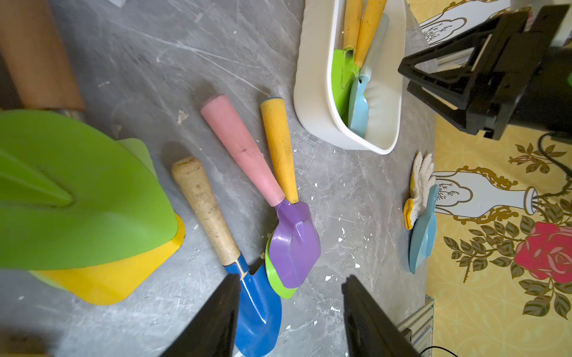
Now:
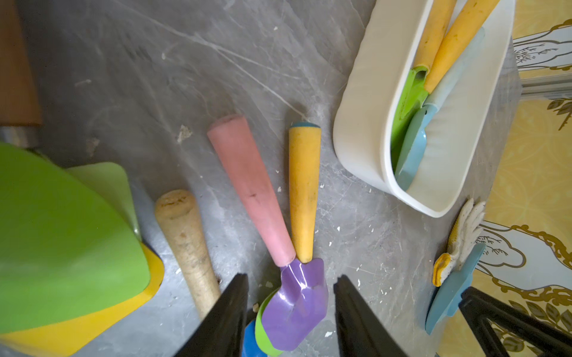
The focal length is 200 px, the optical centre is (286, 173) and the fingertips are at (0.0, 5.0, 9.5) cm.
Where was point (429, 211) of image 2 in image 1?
[377, 149]
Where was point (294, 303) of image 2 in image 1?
[292, 237]
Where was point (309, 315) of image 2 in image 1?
[306, 247]
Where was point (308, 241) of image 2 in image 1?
[292, 186]
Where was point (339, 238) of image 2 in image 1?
[318, 193]
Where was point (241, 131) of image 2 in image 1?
[226, 103]
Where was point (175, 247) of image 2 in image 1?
[193, 197]
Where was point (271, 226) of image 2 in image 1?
[261, 173]
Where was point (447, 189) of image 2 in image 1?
[389, 132]
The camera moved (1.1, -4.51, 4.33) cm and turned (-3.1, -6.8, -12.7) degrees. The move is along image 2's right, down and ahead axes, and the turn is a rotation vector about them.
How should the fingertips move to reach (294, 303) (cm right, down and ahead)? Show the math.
In image 1: (292, 237)
Lens distortion: small
Without the rotation = (292, 237) rotated by (3.1, 6.8, 12.7) degrees = (302, 228)
Disparity in y = 228 − 303 = -75 px
Pixels from centre = 228 − 173 = 55 px
Depth = (focal length × move down − pixels from centre × move ahead) / disparity = (200 × (-4.51) − 55 × 4.33) / (-75) = (-902 − 238.15) / (-75) = -1140.15 / (-75) = 15.2 cm
Right of the camera ≈ 0.6 cm
Down from the camera ≈ 9.3 cm
Offset = (right, down, depth) − fingertips = (0.6, 9.3, 15.2) − (0.0, 5.0, 9.5) = (0.6, 4.3, 5.7) cm
Between the fingers? no
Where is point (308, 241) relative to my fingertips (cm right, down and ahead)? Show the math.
In image 1: (292, 186)
Lens distortion: small
Without the rotation = (292, 186) rotated by (3.1, 6.8, 12.7) degrees = (314, 179)
Disparity in y = 179 − 241 = -62 px
Pixels from centre = 179 − 173 = 6 px
Depth = (focal length × move down − pixels from centre × move ahead) / disparity = (200 × (-4.51) − 6 × 4.33) / (-62) = (-902 − 25.98) / (-62) = -927.98 / (-62) = 15.0 cm
Right of the camera ≈ 1.6 cm
Down from the camera ≈ 4.8 cm
Offset = (right, down, depth) − fingertips = (1.6, 4.8, 15.0) − (0.0, 5.0, 9.5) = (1.6, -0.2, 5.5) cm
Between the fingers? no
